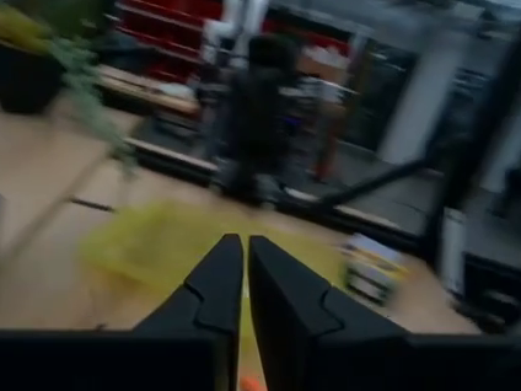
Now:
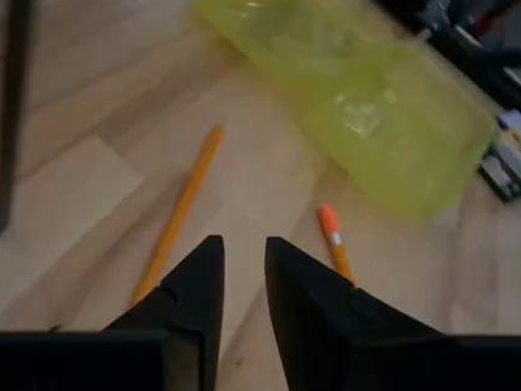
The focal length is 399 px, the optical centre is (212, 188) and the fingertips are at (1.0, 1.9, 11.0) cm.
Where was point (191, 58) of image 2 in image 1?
[96, 296]
